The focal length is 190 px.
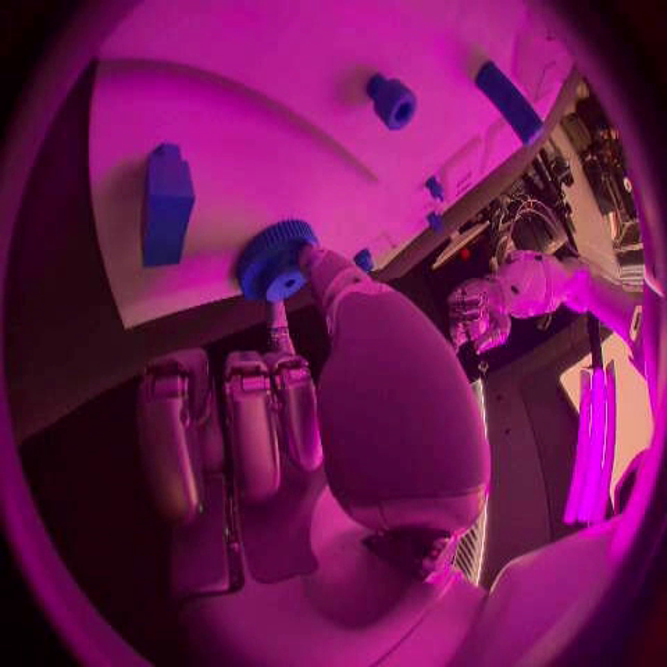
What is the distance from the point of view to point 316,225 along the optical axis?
4.95 inches

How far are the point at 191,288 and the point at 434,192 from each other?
0.692ft

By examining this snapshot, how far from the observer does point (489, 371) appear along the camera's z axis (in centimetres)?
194.4

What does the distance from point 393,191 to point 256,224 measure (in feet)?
0.377

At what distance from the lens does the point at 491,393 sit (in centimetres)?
172.3

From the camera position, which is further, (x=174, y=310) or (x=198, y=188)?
(x=174, y=310)

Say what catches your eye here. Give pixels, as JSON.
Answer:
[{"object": "blue block", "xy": [167, 204]}]

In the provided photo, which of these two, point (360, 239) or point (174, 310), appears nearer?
point (174, 310)

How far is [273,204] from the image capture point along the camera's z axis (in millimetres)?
87

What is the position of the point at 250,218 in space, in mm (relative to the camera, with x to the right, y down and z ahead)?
(-41, -47, 86)

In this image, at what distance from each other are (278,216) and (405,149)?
0.285 feet

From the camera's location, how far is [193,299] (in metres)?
0.107

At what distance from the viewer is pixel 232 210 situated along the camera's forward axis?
7.4 cm

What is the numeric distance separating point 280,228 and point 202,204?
0.047 metres

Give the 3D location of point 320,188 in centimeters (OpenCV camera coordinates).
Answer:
(-0.5, -6.6, 9.5)

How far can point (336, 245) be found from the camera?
0.558 feet

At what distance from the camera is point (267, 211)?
89 mm

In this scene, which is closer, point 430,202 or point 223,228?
point 223,228
